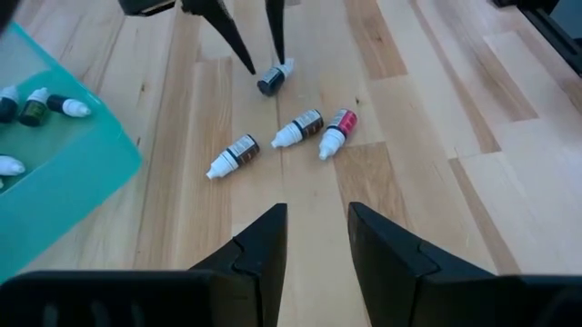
Operator: What is the remaining forward travel for the fingers to reach the pink label at x=336, y=132 in m? Round it.
Robot: 0.14 meters
Operator: can u tell if the pink label at x=336, y=132 is left or right of gripper
Robot: right
